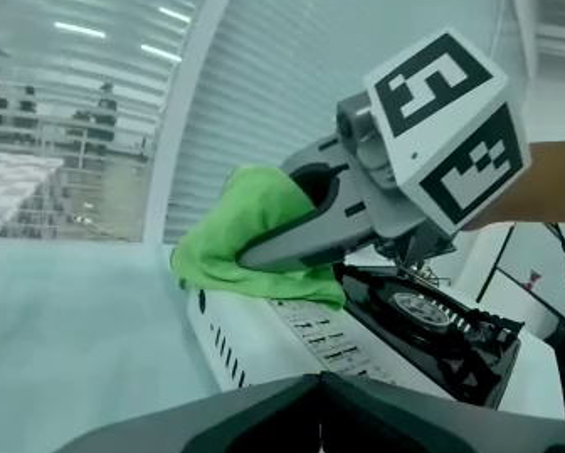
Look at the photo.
- the spot at [96, 182] camera range: 34.1 cm
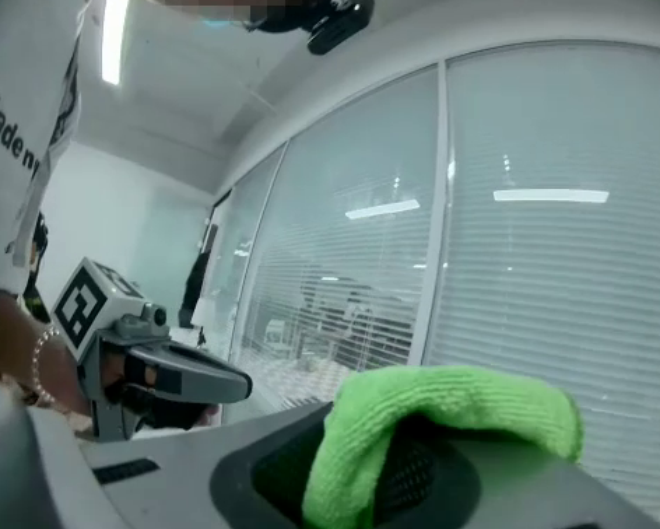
- the spot at [235, 314] camera range: 128.3 cm
